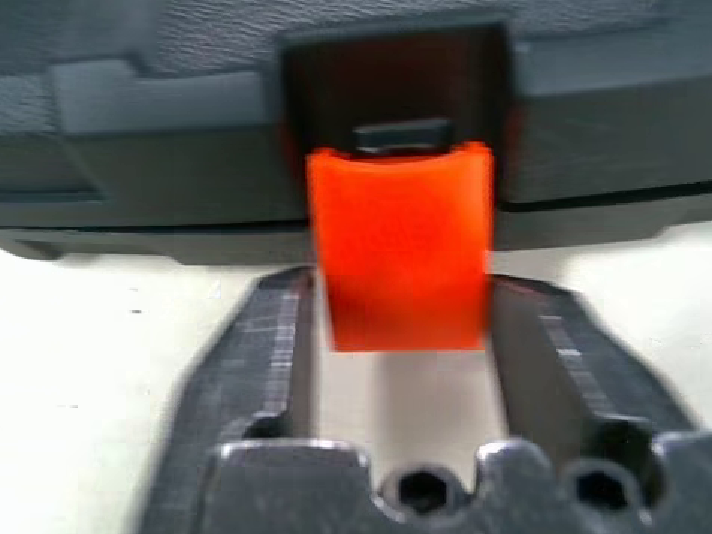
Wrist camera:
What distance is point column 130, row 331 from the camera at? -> 13.9 cm
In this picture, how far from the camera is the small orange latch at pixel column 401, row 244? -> 9.4 cm
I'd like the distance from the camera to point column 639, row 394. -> 6.6 cm
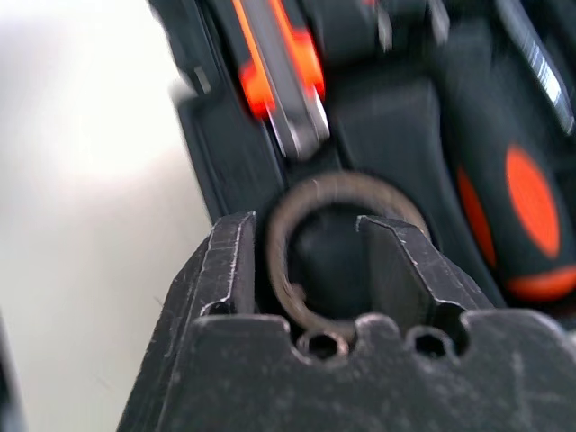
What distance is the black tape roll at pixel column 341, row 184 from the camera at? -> 11.3 cm
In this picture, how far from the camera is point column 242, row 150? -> 11.7 cm
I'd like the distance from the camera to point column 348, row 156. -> 11.7 cm
